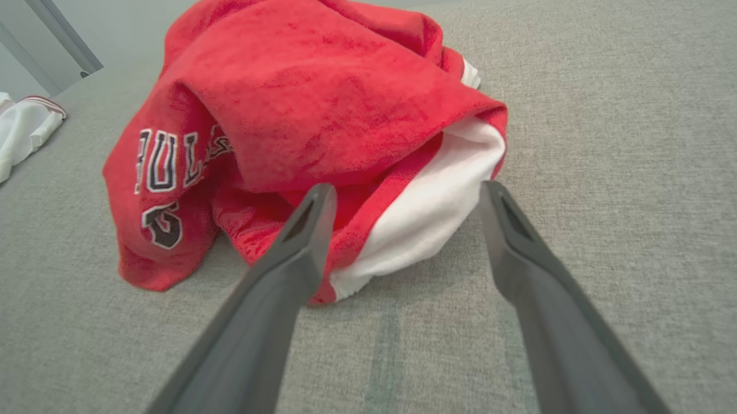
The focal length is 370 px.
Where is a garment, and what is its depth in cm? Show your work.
Position in the image: (309, 94)
Endpoints: (152, 89), (452, 232)
Size in the image = sqrt((452 - 152)^2 + (232 - 89)^2) = 332 px
Actual size: about 12.6 cm
Distance = focal length * actual size / size in the image = 370 * 12.6 / 332 = 14.0 cm
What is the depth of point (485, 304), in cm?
14.0
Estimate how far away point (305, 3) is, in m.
0.152
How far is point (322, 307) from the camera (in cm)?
15.5
